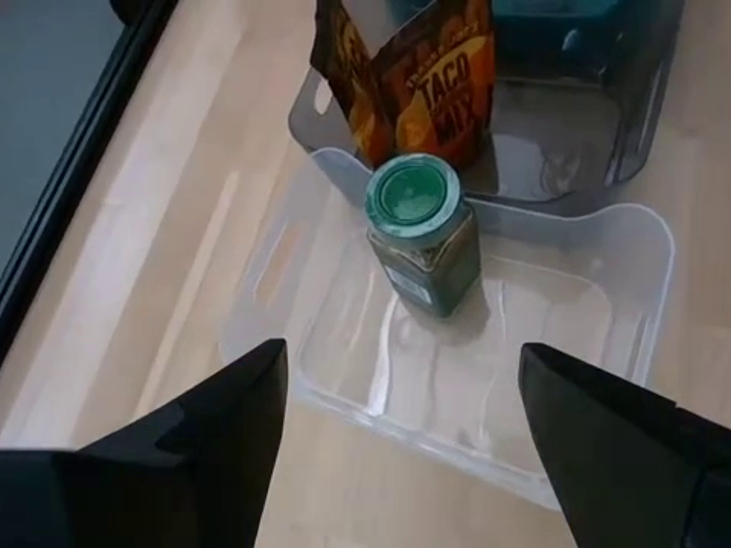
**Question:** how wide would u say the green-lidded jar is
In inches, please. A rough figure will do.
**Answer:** 2 inches

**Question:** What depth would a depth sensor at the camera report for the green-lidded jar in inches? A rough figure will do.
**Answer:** 9 inches

